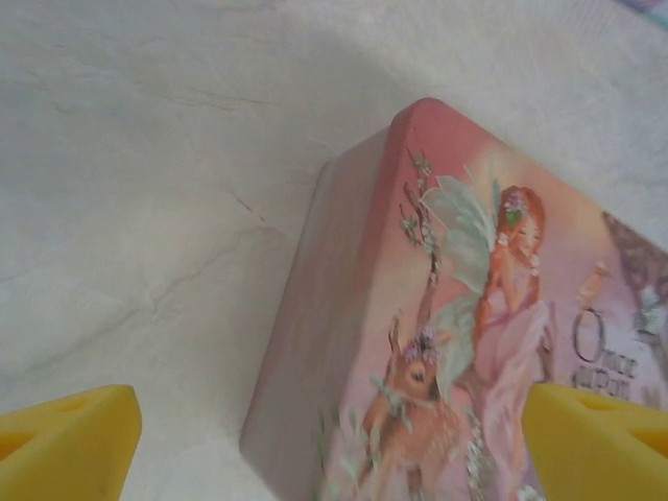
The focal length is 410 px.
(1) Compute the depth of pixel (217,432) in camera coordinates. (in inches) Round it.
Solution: 8 inches.
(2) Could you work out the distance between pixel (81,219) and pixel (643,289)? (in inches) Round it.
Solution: 12 inches.
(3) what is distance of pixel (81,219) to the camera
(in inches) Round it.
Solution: 7 inches.
